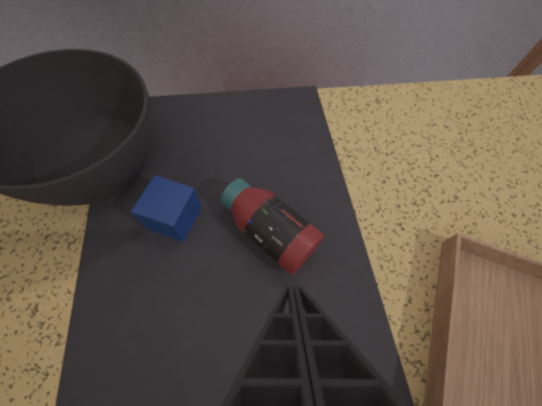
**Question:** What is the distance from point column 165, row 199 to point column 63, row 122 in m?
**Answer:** roughly 0.185 m

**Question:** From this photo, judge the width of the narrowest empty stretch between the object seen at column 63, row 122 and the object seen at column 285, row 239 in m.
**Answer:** roughly 0.084 m

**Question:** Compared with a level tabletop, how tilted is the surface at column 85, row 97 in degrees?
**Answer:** roughly 67 degrees

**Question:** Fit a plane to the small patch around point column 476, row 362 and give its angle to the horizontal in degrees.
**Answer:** roughly 0 degrees

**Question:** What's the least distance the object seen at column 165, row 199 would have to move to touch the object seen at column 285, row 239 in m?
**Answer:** roughly 0.022 m

